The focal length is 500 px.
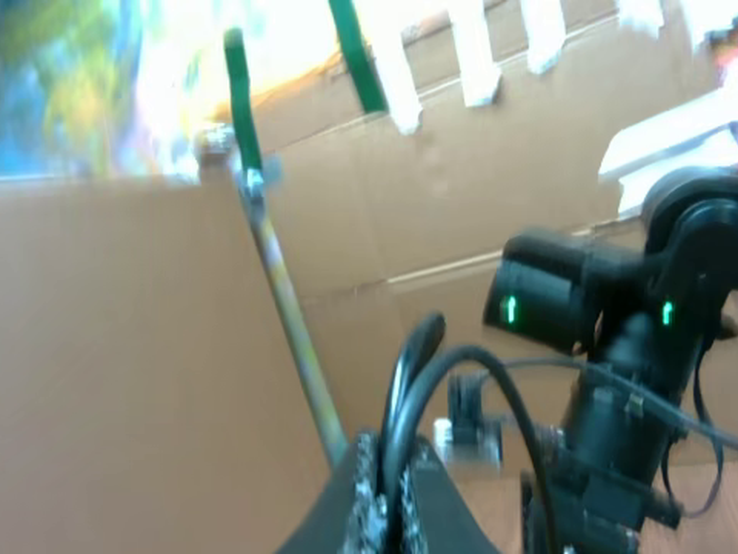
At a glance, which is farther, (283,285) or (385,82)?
(283,285)

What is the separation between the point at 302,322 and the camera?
3.543 feet

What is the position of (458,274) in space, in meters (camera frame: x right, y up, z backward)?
(0.166, 0.004, -0.911)

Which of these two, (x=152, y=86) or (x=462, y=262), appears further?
(x=152, y=86)

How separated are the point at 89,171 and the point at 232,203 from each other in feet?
1.88

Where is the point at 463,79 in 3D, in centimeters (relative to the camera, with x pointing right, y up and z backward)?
(15.9, 32.9, -82.4)

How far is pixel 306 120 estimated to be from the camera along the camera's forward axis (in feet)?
3.18

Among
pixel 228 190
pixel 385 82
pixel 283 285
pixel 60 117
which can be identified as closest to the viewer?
pixel 385 82

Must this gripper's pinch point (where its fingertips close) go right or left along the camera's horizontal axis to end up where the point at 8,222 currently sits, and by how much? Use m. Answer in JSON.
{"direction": "left", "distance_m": 0.437}

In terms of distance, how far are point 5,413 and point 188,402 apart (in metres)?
0.25

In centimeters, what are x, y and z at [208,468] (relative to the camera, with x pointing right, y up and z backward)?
(-24.9, -29.9, -79.3)

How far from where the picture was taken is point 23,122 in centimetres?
138.6

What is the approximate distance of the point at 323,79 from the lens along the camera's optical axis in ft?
3.07

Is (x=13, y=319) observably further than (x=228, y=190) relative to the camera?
No

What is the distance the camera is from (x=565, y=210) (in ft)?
2.65

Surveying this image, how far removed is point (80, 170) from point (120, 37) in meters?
0.35

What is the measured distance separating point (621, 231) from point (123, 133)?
113.2cm

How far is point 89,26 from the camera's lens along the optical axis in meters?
1.22

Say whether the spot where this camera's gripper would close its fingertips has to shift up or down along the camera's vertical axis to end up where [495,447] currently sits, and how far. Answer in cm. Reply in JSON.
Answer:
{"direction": "down", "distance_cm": 6.6}

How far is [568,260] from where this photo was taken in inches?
11.62

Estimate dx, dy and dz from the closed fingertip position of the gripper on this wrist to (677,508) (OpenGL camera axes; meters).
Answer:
(0.148, -0.081, -0.141)

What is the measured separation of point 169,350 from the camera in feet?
2.56

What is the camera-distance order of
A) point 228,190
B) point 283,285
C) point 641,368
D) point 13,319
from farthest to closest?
point 283,285 > point 228,190 > point 13,319 > point 641,368

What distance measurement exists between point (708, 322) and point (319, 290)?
0.83m

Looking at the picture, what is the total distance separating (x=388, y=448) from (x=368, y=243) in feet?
2.94

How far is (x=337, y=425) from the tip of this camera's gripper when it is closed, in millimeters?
1062

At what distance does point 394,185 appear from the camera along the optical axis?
0.92m
